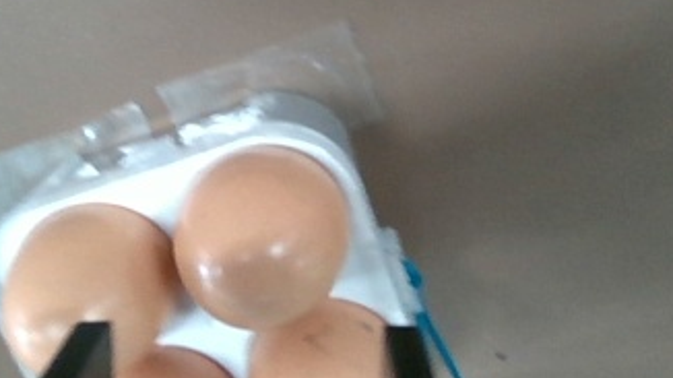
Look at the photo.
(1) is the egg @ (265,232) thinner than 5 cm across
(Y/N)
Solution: Y.
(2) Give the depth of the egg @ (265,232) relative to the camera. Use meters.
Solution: 0.183 m.
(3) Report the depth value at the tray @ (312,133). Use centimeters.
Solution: 19.8 cm.
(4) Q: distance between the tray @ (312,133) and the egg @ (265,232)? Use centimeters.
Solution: 2.9 cm.
